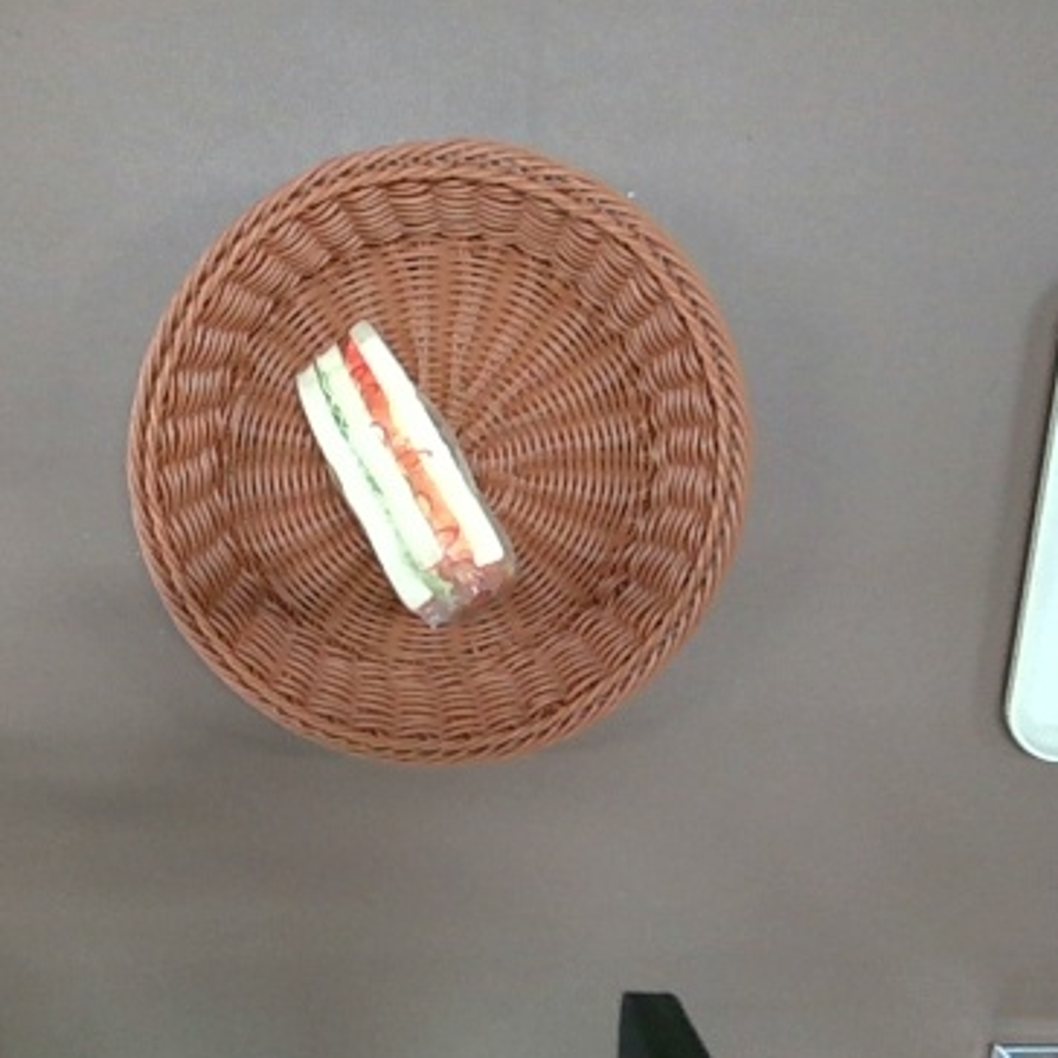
Q1. More than 20 inches wide: is that true of the round reddish-brown wicker basket? True or false?
A1. false

Q2. Identify whichever of the sandwich and the round reddish-brown wicker basket lies farther from the camera.
A2. The round reddish-brown wicker basket is further.

Q3. What's the length of the vector from the sandwich near (402,475) to the round reddish-brown wicker basket near (228,562)?
A3. Somewhere around 5.0 inches.

